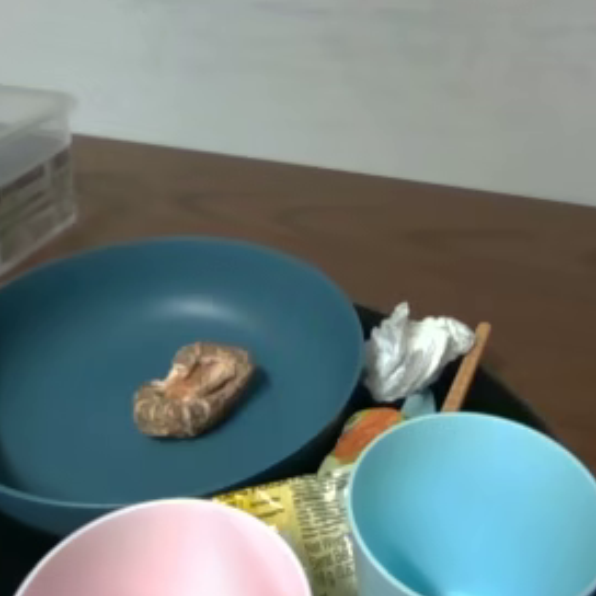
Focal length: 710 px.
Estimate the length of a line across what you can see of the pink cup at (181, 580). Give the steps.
Real size ≈ 7.3 cm
Endpoints: (27, 580), (305, 580)
Size in the image = 305 − 27 = 278 px
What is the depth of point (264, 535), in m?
0.200
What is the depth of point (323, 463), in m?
0.280
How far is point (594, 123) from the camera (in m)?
0.560
